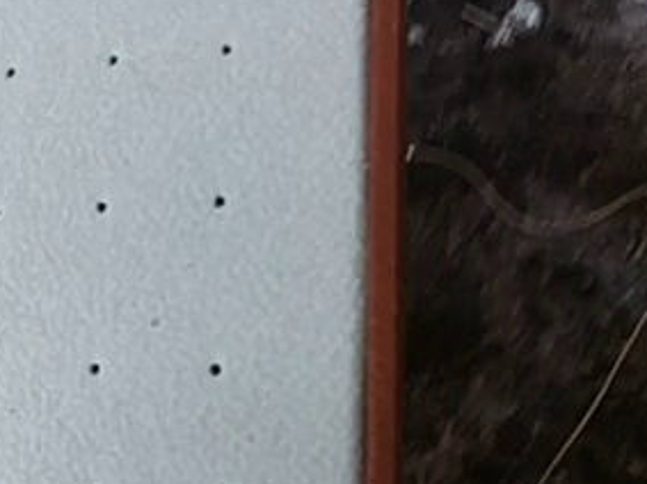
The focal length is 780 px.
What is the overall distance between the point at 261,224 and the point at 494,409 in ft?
0.344

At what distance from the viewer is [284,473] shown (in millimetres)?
73

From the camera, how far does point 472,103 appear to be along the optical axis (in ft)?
0.575

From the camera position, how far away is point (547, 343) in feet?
0.538

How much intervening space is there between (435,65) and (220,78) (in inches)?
4.21

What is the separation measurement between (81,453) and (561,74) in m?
0.137

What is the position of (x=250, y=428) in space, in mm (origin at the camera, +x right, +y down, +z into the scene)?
(-7, 18, 74)

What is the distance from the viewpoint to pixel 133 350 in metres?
0.077

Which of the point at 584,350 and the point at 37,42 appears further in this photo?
the point at 584,350

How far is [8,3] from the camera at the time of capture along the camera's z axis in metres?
0.085

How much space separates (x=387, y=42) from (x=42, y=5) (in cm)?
4.0

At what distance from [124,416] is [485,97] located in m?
0.125

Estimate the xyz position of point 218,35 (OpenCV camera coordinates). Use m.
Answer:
(-0.011, -0.022, 0.082)

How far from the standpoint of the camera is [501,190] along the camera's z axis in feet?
0.561

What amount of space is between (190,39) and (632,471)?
130 mm

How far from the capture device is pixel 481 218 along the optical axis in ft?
0.562

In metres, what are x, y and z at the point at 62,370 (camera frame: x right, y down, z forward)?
(-0.027, 0.013, 0.077)

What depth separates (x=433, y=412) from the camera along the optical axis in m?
0.169

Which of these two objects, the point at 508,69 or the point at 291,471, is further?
the point at 508,69

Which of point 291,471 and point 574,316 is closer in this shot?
point 291,471

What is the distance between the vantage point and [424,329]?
172mm
